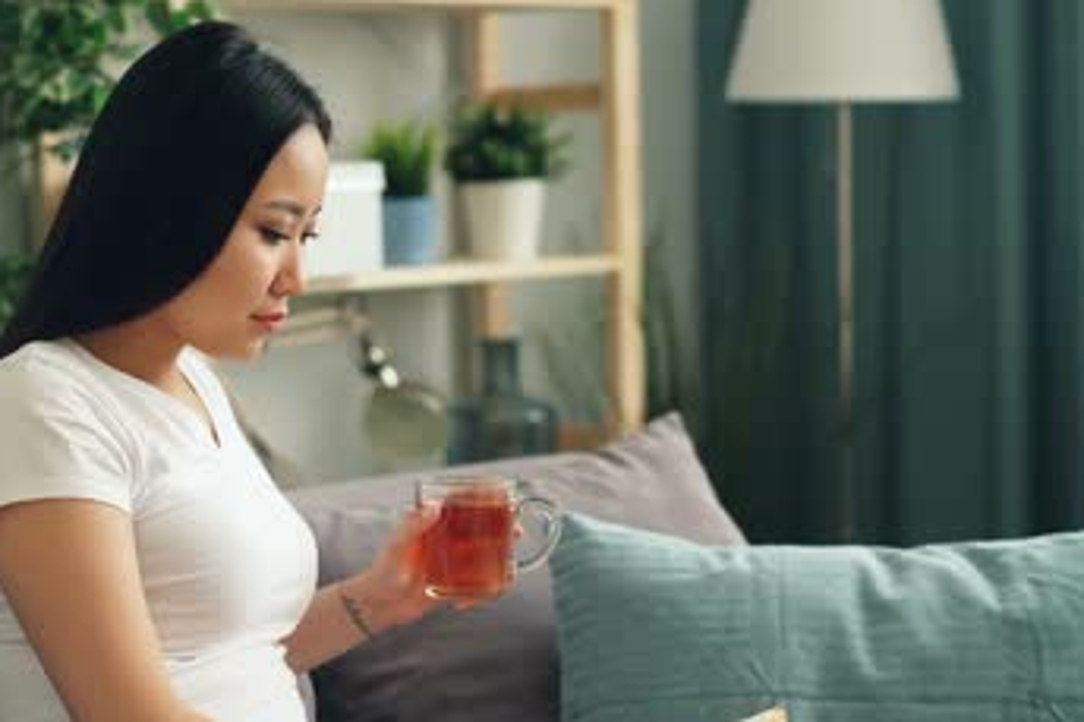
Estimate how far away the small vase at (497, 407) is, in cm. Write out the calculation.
Endpoints: (506, 335), (505, 459)
Real span ≈ 19.3 cm
Apparent span = √((506 − 505)² + (459 − 335)²) = 124 px
Focal length ≈ 2350 px
Depth = focal length × real span / apparent span = 2350 × 19.3 / 124 = 365.8 cm
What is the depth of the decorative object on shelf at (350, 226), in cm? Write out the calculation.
Endpoints: (345, 160), (345, 276)
Real span ≈ 16.6 cm
Apparent span = 276 − 160 = 116 px
Depth = focal length × real span / apparent span = 2350 × 16.6 / 116 = 336.3 cm
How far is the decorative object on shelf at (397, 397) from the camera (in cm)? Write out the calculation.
Endpoints: (365, 317), (376, 457)
Real span ≈ 21.8 cm
Apparent span = √((376 − 365)² + (457 − 317)²) = 140 px
Depth = focal length × real span / apparent span = 2350 × 21.8 / 140 = 365.9 cm
